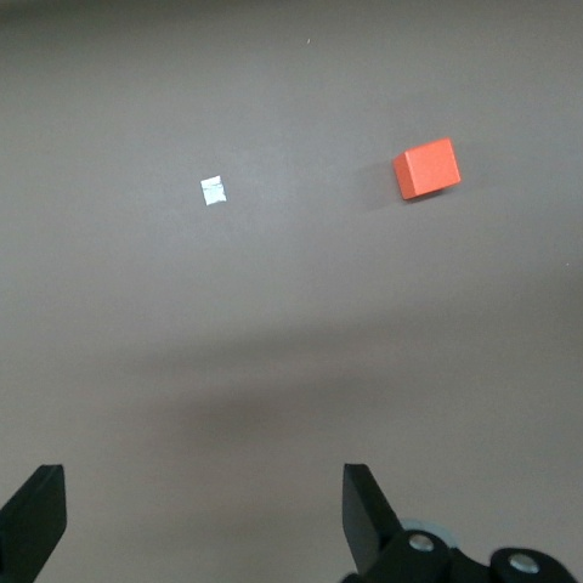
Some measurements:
- Fingertips: closer than 100cm to the small pale scrap at pixel (x=213, y=192)? (yes/no)
- Yes.
